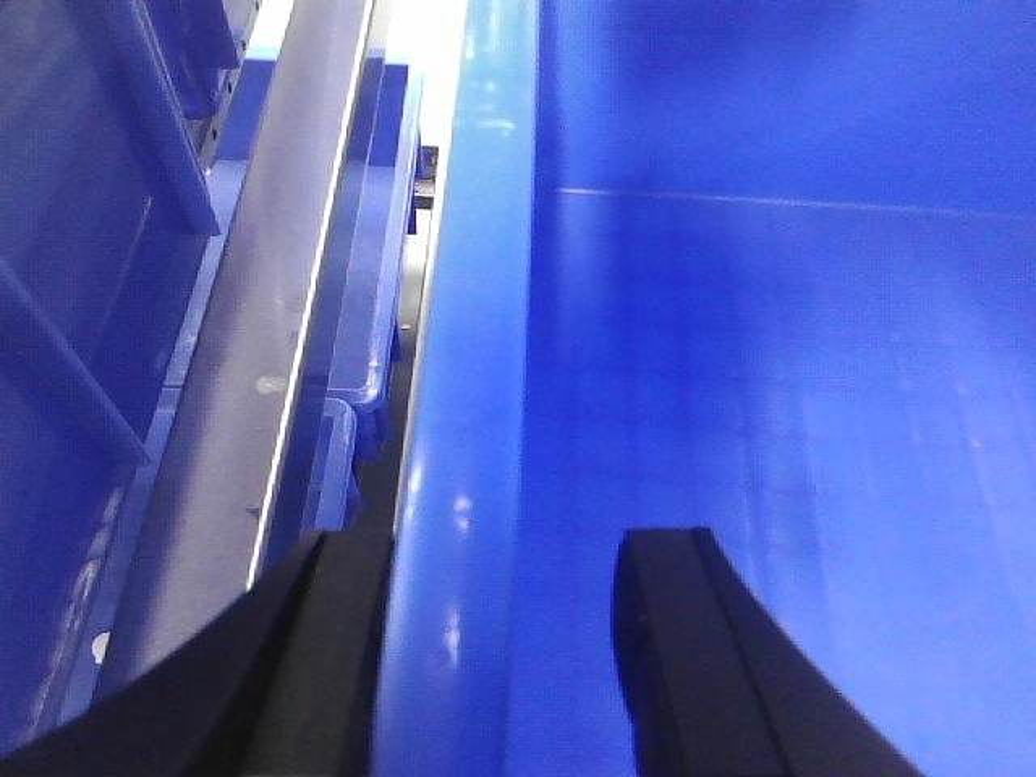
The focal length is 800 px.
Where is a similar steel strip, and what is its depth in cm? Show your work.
Location: (293, 324)
Edge pixels: (201, 330), (301, 358)
Size in the image = sqrt((301 - 201)^2 + (358 - 330)^2) = 104 px
Physical size: about 3.9 cm
Depth = focal length * physical size / size in the image = 800 * 3.9 / 104 = 30.0 cm
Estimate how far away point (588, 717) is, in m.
0.249
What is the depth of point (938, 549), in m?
0.266
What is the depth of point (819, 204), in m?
0.345
